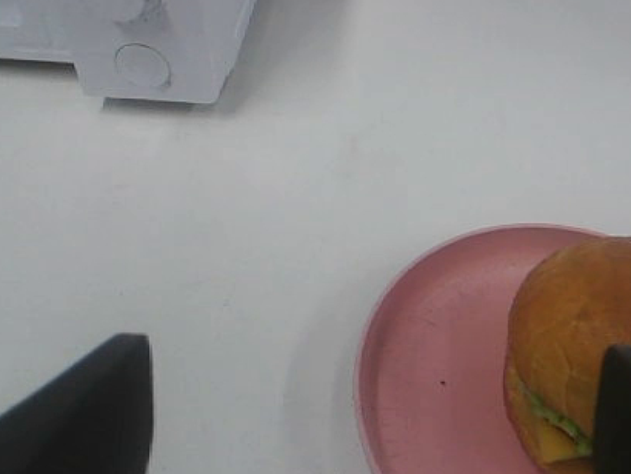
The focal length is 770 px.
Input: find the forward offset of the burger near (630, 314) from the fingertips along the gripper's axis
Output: 16.6 cm
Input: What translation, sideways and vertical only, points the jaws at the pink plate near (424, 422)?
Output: 2.4 cm to the right, 16.7 cm down
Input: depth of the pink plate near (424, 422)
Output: 37.6 cm
